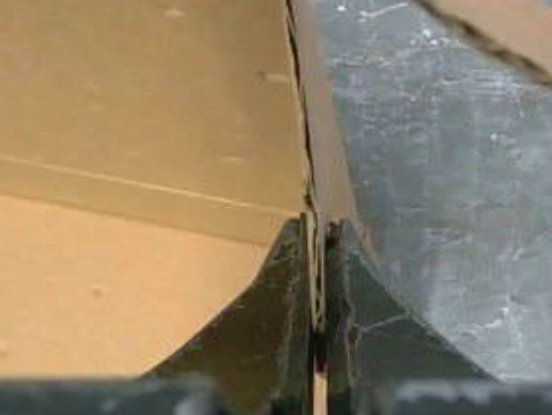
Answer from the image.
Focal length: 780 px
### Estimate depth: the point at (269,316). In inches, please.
3.8 inches

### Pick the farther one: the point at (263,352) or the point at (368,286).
the point at (368,286)

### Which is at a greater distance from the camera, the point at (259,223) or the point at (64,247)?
the point at (64,247)

